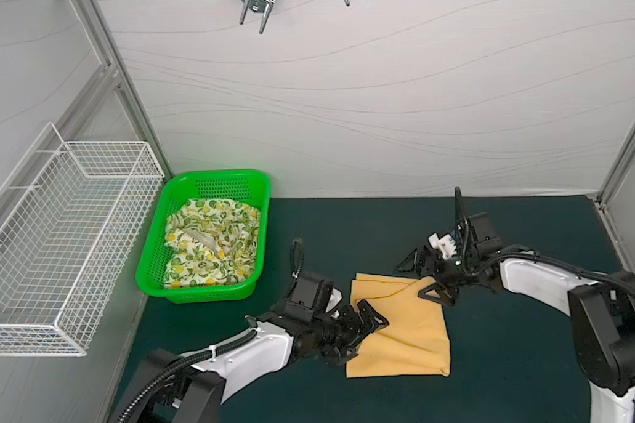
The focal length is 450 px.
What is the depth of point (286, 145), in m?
1.124
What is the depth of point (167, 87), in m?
1.002
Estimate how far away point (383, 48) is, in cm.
93.8
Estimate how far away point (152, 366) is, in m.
0.473
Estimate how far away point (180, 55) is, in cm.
94.8
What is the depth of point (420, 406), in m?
0.889
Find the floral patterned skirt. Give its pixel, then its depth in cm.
(208, 242), 108.7 cm
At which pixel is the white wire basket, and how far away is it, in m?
(35, 274), 0.694 m
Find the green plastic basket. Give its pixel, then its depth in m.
(253, 188), 1.191 m
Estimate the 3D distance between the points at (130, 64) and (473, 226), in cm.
79.7
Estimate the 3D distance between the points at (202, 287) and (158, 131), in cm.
40.2
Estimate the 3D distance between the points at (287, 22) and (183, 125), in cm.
37.9
